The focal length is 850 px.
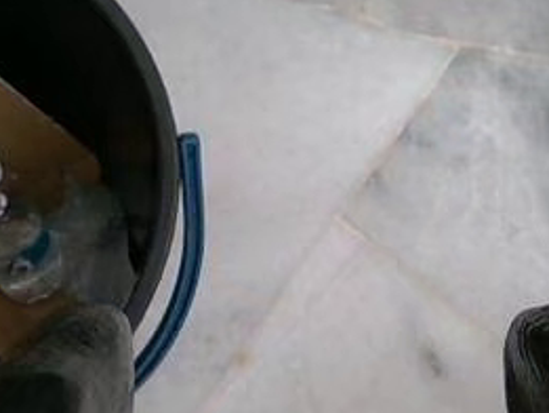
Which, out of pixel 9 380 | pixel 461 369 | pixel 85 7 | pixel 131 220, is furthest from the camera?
pixel 461 369

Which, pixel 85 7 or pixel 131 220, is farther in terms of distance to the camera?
pixel 131 220

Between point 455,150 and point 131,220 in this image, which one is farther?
point 455,150

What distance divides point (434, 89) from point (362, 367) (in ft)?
0.834

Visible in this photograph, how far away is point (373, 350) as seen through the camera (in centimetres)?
72.7

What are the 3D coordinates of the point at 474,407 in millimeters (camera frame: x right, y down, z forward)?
(168, 171, 735)

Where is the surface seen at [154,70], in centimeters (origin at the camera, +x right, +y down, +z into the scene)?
(-6.5, -7.2, 45.7)

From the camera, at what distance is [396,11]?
791 millimetres

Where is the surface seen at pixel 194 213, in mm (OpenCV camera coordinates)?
(-48, 4, 498)

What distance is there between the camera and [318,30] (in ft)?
2.544

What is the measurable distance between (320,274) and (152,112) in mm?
309

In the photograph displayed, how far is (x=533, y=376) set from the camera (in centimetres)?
9.4

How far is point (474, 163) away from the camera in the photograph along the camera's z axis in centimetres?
77.7

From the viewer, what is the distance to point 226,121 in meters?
0.744

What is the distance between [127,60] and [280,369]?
1.100 ft

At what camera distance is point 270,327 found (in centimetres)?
71.4

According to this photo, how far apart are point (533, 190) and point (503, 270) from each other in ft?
0.254

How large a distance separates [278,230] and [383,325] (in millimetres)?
120

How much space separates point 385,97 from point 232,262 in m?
0.201

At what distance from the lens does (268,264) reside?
0.724 metres

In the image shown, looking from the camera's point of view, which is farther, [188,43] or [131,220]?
[188,43]

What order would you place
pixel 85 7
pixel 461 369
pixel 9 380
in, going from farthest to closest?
pixel 461 369 > pixel 85 7 > pixel 9 380

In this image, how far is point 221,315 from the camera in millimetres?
708
